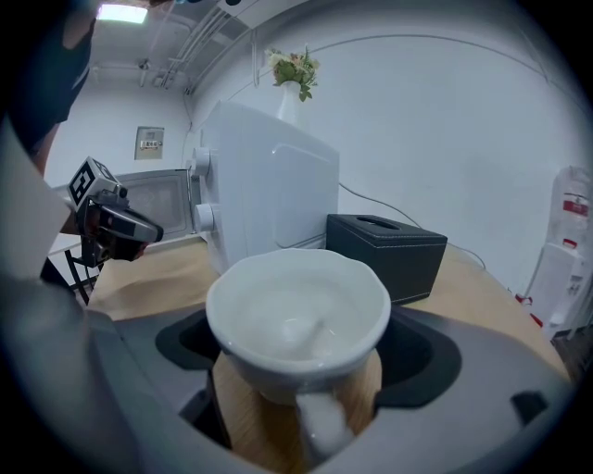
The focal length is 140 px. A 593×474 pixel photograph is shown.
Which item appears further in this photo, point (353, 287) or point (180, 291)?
point (180, 291)

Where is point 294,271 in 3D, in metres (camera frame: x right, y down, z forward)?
(-0.004, 0.031, 0.121)

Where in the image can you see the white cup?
(297, 315)

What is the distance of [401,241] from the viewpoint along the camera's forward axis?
133 millimetres

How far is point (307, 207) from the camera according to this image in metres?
0.263

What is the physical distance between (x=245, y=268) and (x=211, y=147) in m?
0.150

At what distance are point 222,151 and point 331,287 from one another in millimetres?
182

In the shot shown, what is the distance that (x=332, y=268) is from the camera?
11.6 centimetres

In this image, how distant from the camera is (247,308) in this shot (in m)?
0.105

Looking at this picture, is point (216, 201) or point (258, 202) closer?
point (216, 201)

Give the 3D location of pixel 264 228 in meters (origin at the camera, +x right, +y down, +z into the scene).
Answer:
(-0.049, -0.013, 0.199)

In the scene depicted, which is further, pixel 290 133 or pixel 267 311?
pixel 290 133

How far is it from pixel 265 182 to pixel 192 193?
424 millimetres

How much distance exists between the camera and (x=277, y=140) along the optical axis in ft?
0.593

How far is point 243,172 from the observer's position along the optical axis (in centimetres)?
15.8

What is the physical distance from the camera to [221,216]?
0.493 ft

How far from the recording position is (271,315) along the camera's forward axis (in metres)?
0.111

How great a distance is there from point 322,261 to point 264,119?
0.651 feet
